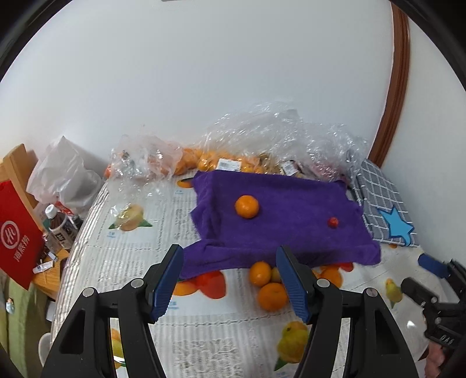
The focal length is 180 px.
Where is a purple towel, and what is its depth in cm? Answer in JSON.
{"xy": [296, 208], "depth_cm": 37.2}
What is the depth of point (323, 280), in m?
0.073
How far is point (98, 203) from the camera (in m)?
0.322
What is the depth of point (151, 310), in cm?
5.9
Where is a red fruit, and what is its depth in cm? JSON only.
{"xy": [211, 282], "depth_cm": 23.4}
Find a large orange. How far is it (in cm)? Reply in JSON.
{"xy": [246, 206], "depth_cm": 31.4}
